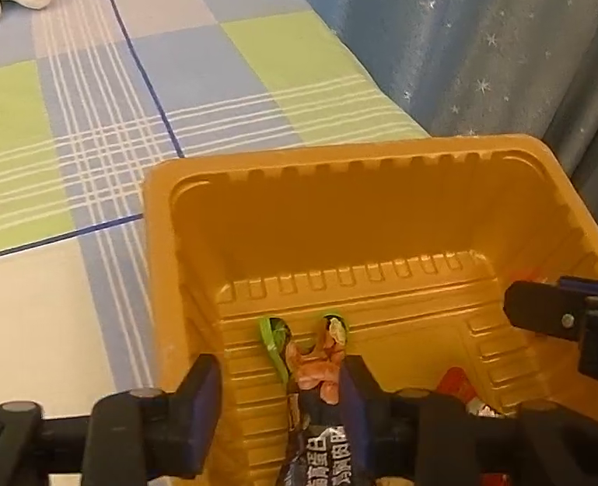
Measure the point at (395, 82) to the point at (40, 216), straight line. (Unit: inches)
Close to 29.3 in.
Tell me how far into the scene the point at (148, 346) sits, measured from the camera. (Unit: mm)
Maybe 271 mm.
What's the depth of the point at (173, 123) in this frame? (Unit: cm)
I'd estimate 36.3 cm.
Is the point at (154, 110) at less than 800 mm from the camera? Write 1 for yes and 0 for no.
1
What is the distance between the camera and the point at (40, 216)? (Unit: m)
It's 0.307 m away.
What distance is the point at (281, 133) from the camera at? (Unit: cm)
Approximately 36.9 cm.
